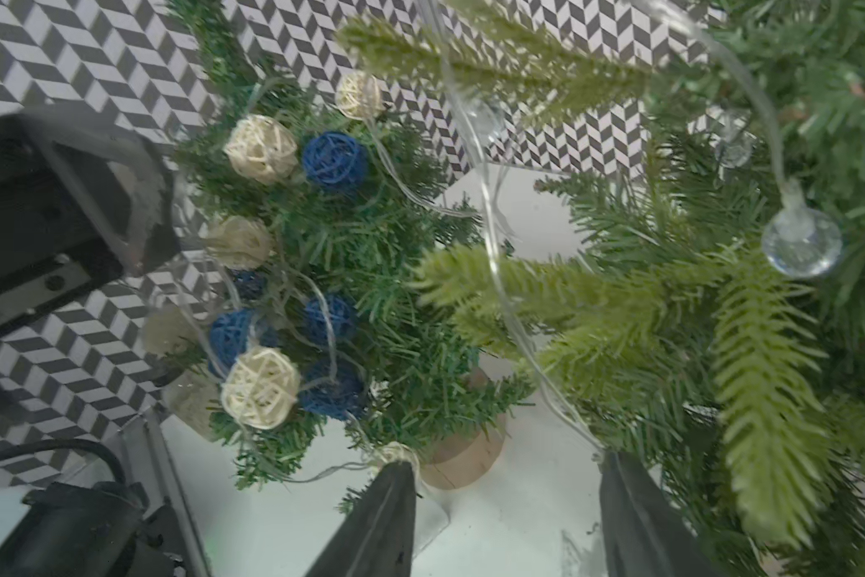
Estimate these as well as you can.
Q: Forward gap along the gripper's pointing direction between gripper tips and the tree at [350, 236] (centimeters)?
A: I'd say 14.0 centimeters.
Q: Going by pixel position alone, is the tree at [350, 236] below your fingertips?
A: No.
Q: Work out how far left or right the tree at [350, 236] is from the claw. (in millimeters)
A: Should be 68 millimeters to the left.
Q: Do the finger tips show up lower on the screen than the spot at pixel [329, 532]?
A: No.
